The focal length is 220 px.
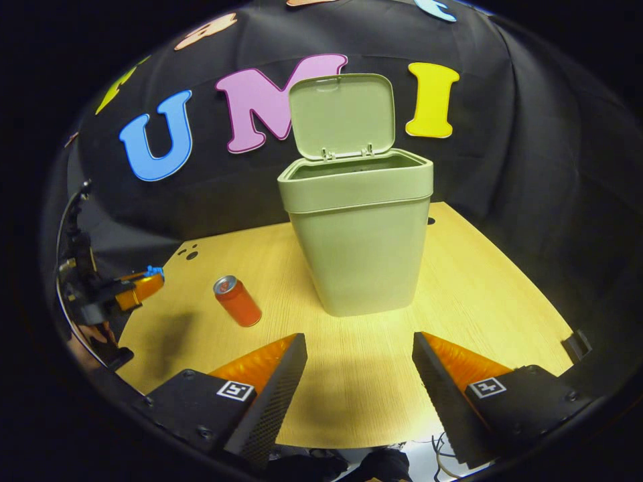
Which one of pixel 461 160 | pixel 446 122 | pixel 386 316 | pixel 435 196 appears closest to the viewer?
pixel 386 316

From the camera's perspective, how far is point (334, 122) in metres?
0.36

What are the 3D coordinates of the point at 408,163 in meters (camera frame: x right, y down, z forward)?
(0.139, -0.150, 0.317)

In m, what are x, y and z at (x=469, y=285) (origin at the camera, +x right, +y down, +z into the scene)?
(0.319, 0.111, 0.382)

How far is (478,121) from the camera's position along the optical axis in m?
0.46

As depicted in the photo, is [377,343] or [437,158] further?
[437,158]

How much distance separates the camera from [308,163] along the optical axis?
39.5 centimetres

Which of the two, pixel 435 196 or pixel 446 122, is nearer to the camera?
pixel 446 122

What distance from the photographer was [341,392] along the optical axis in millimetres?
258

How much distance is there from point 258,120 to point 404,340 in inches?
26.69

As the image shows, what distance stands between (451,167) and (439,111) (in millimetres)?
235

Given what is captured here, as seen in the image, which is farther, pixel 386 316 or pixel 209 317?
pixel 209 317

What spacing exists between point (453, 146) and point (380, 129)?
370mm

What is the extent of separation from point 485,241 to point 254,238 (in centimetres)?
76.0

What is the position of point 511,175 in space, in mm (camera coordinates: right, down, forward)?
(688, -293, 535)

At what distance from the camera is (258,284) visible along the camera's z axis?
0.53 metres

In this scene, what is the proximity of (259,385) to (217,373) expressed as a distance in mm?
27

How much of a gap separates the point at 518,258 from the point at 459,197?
1.260ft

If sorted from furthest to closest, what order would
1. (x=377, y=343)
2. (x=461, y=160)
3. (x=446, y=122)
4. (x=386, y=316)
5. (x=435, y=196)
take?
(x=435, y=196) → (x=461, y=160) → (x=446, y=122) → (x=386, y=316) → (x=377, y=343)

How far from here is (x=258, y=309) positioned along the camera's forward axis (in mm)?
432

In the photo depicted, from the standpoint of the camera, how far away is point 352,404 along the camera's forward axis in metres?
0.23

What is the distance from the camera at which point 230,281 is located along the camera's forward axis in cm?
38.4

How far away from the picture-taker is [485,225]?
735 mm
